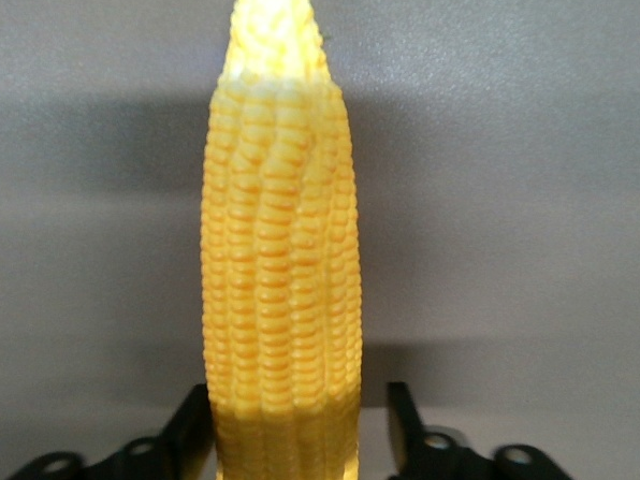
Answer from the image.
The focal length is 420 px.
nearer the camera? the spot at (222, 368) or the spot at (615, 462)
The spot at (222, 368) is the nearer one.
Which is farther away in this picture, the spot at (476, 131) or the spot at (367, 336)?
It's the spot at (367, 336).
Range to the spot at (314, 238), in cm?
Looks like 11.3 cm.
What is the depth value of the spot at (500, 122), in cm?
About 12.4 cm.
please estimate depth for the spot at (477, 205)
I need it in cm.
Its depth is about 13.2 cm.
